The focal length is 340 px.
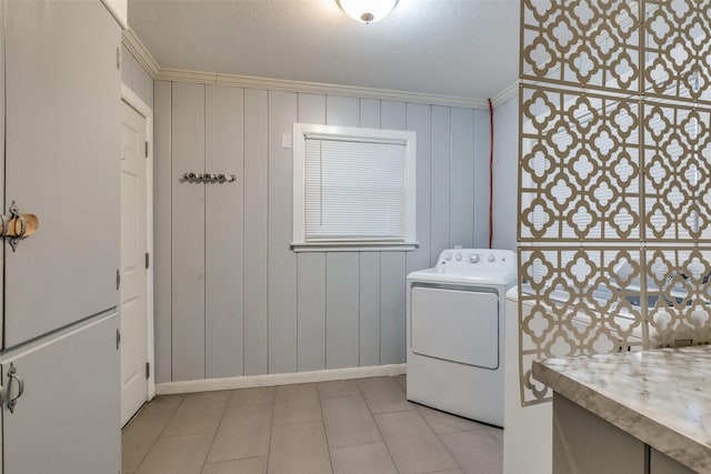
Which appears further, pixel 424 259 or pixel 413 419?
pixel 424 259

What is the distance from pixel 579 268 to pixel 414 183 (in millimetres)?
1411

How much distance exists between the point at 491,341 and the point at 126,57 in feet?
9.55

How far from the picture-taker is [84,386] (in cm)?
110

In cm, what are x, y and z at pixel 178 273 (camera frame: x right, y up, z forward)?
(-137, -28, 260)

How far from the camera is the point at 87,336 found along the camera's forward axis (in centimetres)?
112

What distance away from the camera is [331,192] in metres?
2.87

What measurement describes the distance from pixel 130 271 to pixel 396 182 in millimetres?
2130

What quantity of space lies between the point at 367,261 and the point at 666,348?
2.24m

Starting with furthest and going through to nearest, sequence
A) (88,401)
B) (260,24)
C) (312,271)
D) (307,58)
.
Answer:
(312,271), (307,58), (260,24), (88,401)

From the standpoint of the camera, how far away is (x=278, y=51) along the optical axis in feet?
7.58

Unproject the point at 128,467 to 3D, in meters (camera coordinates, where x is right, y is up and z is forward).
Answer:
(-1.18, -1.20, 1.76)

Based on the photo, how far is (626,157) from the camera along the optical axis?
0.78 metres

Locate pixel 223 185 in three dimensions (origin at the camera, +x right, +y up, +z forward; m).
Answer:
(-1.04, 0.40, 2.67)

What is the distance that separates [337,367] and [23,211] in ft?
7.93

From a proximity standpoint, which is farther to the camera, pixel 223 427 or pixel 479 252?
pixel 479 252

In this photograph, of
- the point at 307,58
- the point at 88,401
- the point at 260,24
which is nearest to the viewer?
the point at 88,401

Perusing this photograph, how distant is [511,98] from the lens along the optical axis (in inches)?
112

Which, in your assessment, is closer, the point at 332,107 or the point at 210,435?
the point at 210,435

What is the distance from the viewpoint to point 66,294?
1.01 meters

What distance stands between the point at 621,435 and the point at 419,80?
2698mm

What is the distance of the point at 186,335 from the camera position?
262 centimetres

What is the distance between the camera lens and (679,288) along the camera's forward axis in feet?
3.38
